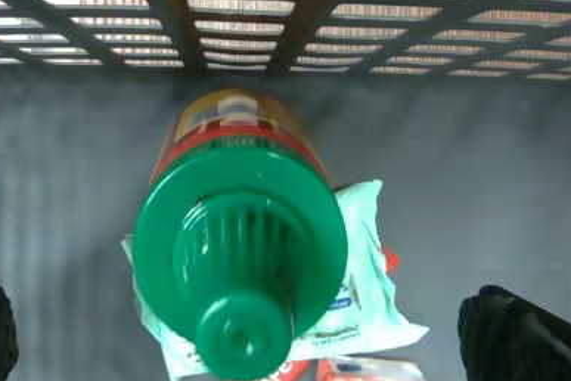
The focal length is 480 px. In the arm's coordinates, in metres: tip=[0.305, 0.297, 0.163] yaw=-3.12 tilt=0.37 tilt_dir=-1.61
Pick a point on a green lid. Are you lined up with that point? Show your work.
Green lid: at (238, 239)
Where the gripper would land: (240, 312)
Error right in the image ≈ -0.001 m
Error up in the image ≈ 0.020 m
Image right, in the arm's axes = (cos(yaw), sin(yaw)) = (cos(-3.12), sin(-3.12)) = (-1.000, -0.022)
Image up, in the arm's axes = (-sin(yaw), cos(yaw)) = (0.022, -1.000)
Move = error right × image right + error up × image up = -0.001 × (-1.000, -0.022) + 0.020 × (0.022, -1.000) = (0.001, -0.020) m
Target = tip + move = (0.305, 0.297) + (0.001, -0.020) = (0.306, 0.277) m
Distance to move = √(0.001² + (-0.020)²) = 0.02002 m
Lined up (within 0.02 m)? 0.02002 ≥ 0.02, so no
